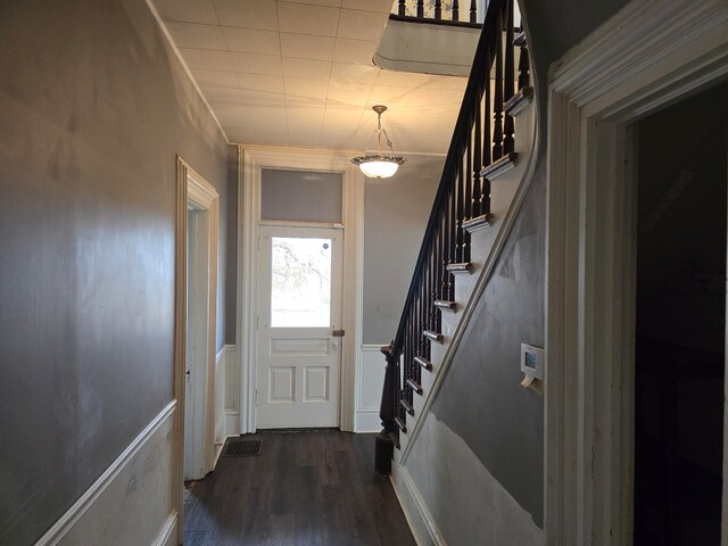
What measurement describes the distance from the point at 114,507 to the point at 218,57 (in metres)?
2.05

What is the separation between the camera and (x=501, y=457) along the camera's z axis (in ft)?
4.73

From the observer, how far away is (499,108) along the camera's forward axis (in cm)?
153

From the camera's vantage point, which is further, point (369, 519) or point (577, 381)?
point (369, 519)

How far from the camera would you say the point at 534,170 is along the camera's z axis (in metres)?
1.22

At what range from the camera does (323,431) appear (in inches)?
157

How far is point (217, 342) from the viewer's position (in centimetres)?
348

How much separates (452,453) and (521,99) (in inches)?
56.6

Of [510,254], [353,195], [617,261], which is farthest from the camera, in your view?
[353,195]

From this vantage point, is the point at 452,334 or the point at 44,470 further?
the point at 452,334

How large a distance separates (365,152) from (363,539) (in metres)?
3.00

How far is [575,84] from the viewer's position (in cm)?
102

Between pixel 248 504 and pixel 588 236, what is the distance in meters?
2.64

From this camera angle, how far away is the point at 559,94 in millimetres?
1082

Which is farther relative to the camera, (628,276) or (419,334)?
(419,334)

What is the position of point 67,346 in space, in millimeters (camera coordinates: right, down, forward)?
(-806, 200, 1175)

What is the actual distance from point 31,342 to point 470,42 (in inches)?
99.7

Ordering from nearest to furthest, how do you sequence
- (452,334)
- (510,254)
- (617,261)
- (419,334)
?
1. (617,261)
2. (510,254)
3. (452,334)
4. (419,334)

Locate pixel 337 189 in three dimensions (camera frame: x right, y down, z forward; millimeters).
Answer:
(-248, -775, 4000)

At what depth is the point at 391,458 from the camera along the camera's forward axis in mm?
3117

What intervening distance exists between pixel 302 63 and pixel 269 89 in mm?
435

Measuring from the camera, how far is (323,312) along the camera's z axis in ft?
13.2

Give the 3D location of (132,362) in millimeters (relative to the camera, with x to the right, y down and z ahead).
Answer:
(-893, 344, 1665)
